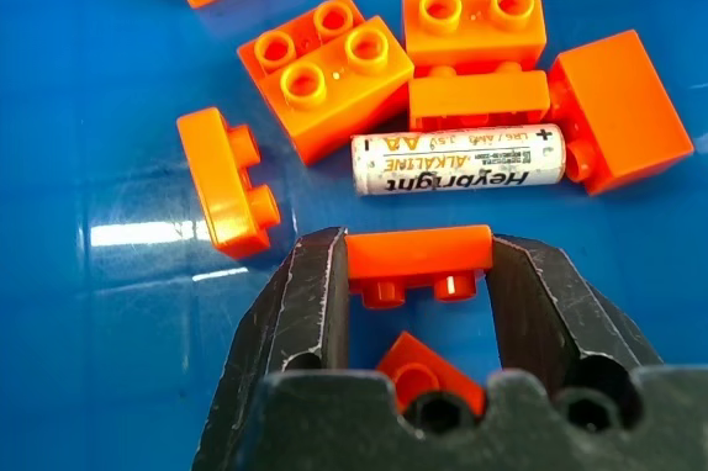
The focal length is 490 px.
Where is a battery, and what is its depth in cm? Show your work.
Pixel: (459, 159)
Edges: (353, 166), (565, 153)
Apparent span = √((565 − 353)² + (166 − 153)²) = 212 px
Real span ≈ 4.6 cm
Depth = focal length × real span ÷ apparent span = 490 × 4.6 ÷ 212 = 10.6 cm
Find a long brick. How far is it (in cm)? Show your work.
Pixel: (480, 96)
Edges: (409, 102), (548, 91)
Apparent span = √((548 − 409)² + (102 − 91)²) = 139 px
Real span ≈ 3.0 cm
Depth = focal length × real span ÷ apparent span = 490 × 3.0 ÷ 139 = 10.6 cm
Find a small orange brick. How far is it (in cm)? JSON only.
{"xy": [421, 259], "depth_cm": 10.0}
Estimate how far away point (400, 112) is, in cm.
11.8
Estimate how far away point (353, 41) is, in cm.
10.1
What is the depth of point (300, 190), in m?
0.115
